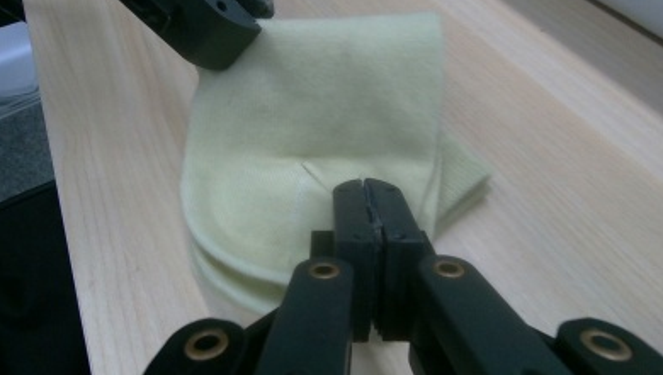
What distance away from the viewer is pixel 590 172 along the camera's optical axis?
132mm

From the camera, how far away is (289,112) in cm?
10.0

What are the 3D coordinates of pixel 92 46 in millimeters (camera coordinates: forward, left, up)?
(187, 123, 73)

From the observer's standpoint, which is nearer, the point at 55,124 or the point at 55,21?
the point at 55,124

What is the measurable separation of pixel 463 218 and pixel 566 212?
0.035m

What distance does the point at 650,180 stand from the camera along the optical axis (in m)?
0.128

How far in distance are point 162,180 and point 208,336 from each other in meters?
0.104

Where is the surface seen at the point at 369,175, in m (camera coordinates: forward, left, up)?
(0.105, -0.011, 0.003)

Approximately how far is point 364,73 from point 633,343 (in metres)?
0.073

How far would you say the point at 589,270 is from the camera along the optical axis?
11.5 cm

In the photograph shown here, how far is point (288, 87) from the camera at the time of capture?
0.096 meters

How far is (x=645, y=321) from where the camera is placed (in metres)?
0.107

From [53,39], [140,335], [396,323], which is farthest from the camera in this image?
[53,39]

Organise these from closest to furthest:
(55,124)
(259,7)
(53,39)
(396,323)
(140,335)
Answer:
(396,323)
(259,7)
(140,335)
(55,124)
(53,39)

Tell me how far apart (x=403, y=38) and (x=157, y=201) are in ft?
0.346

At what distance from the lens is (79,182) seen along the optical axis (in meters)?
0.146

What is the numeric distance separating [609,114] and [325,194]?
0.122 metres

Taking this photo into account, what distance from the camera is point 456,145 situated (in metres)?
0.138

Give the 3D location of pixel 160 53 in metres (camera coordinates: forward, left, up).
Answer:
(0.181, 0.085, 0.067)

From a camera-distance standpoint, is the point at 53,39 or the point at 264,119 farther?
the point at 53,39

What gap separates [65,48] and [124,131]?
0.075 m

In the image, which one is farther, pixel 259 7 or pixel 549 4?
pixel 549 4

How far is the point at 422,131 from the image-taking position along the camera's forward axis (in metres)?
0.098
